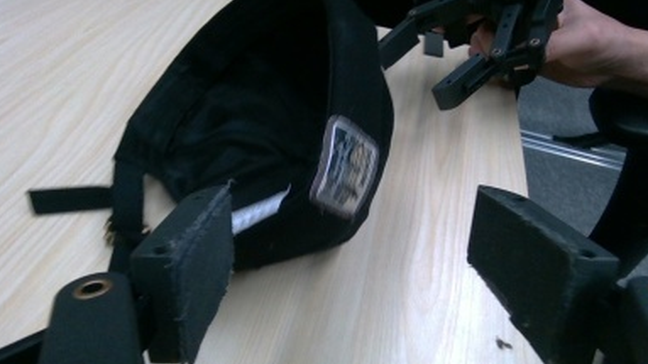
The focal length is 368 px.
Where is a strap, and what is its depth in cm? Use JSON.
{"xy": [71, 200], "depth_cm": 23.6}
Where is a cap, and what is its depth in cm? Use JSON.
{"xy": [283, 110], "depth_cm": 25.5}
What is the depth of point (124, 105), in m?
0.298
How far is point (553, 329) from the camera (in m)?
0.070
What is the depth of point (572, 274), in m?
0.066
